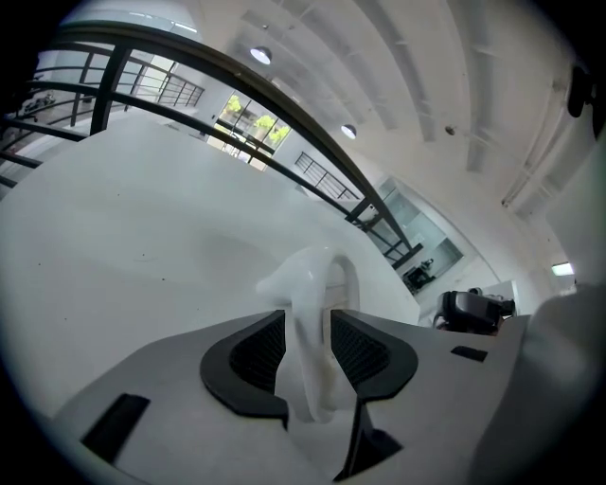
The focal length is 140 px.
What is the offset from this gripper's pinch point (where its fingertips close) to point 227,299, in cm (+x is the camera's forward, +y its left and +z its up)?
(1.2, 8.3, -0.3)

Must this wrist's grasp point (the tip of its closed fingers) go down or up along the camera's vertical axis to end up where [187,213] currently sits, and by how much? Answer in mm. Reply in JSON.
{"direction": "up", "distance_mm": 89}

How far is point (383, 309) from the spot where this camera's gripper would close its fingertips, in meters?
0.327

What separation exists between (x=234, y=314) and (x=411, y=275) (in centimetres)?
679.6

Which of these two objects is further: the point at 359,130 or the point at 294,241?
the point at 359,130

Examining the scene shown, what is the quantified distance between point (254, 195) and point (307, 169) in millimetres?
7169

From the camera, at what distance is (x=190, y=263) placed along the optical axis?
119 mm

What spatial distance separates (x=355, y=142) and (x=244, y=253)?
661.7 cm

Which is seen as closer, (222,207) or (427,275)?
(222,207)

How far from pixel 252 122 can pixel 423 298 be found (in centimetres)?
1000.5

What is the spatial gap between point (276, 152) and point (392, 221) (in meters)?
6.928

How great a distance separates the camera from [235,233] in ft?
0.623

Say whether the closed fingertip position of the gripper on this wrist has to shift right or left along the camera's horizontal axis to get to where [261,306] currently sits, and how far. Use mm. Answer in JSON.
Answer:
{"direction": "left", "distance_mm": 56}

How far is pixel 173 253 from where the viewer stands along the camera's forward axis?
111 millimetres

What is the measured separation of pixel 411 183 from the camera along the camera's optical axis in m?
3.404

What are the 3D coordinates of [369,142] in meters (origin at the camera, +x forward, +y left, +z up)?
(4.518, -2.417, 3.747)

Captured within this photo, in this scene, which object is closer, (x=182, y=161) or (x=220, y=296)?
(x=220, y=296)

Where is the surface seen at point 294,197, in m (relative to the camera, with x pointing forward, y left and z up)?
(0.486, 0.041, 0.154)

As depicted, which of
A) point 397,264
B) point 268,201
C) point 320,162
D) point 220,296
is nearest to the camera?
point 220,296

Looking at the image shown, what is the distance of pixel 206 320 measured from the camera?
0.096 m

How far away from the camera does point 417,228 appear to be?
179.78 inches

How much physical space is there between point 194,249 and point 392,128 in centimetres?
632.6

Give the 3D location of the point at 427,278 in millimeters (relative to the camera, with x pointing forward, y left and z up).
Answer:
(4520, -4769, -1477)

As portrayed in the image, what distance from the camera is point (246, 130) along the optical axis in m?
5.703

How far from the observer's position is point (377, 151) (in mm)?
4287

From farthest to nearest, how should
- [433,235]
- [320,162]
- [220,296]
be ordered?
[320,162], [433,235], [220,296]

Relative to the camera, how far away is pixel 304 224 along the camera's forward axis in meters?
0.374
